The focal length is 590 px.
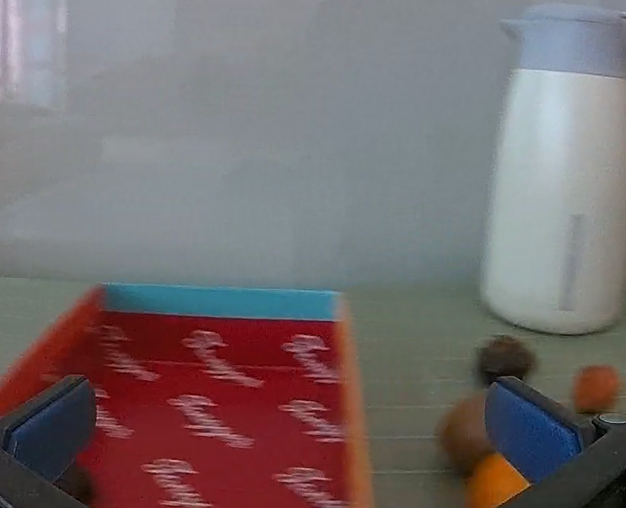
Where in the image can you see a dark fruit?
[75,481]

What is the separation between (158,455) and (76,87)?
40.3 cm

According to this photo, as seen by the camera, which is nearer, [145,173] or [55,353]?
[55,353]

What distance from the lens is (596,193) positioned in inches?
16.86

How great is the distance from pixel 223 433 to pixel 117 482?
0.237 feet

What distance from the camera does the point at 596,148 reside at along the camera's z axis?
0.423 m

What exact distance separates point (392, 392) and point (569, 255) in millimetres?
183

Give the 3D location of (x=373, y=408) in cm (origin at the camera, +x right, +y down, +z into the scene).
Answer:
(3.8, 9.6, 36.2)

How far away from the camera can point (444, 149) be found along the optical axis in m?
0.553

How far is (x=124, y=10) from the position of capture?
530 mm

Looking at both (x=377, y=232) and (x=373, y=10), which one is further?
(x=377, y=232)

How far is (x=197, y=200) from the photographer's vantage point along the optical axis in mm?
576

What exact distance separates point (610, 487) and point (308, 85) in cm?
50.8

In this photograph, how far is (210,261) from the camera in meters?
0.591

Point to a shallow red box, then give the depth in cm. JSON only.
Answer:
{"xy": [214, 405], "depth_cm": 35.7}

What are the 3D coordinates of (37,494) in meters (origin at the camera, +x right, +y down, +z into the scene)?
(-0.037, 0.033, 0.071)

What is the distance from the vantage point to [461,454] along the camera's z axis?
0.282 m

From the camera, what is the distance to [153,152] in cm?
56.5

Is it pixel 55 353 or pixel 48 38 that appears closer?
pixel 55 353
